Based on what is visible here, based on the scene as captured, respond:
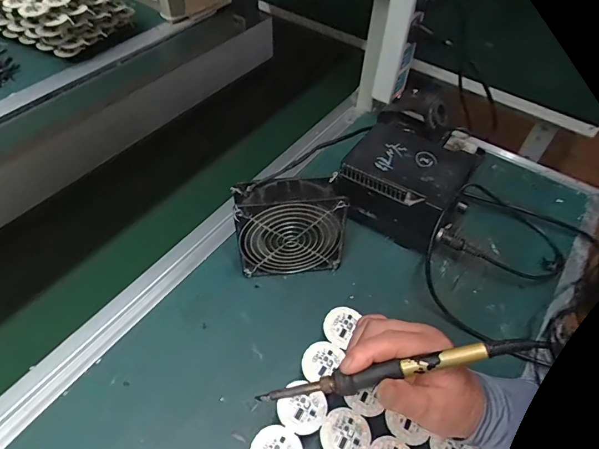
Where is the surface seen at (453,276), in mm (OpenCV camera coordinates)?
(190, 64, 507)

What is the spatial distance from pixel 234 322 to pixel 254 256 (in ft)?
0.254

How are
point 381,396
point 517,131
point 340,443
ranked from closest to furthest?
point 381,396 → point 340,443 → point 517,131

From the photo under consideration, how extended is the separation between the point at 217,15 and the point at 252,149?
1.118 feet

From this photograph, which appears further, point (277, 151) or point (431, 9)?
point (277, 151)

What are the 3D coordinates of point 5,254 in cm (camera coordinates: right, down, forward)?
(-47.0, 4.8, 65.8)

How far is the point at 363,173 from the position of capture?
49.3cm

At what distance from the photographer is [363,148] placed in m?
0.515

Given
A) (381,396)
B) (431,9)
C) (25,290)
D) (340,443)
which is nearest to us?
(381,396)

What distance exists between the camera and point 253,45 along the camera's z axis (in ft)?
2.342

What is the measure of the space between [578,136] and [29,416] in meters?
0.913

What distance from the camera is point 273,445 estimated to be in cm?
35.5

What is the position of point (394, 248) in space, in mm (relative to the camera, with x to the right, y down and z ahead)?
(123, 31, 534)

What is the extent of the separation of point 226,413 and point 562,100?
0.752 m

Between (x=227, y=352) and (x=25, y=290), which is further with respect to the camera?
(x=25, y=290)

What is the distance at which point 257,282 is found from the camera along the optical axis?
1.615ft

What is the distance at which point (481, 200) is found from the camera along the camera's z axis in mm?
558

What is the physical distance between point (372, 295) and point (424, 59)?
50.6 cm

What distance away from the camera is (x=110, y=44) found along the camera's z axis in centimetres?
82.2

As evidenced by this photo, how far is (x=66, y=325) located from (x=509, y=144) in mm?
904

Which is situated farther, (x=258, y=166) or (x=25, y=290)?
(x=258, y=166)

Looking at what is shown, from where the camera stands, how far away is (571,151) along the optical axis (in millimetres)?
777

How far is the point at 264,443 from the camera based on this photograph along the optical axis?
35.6cm
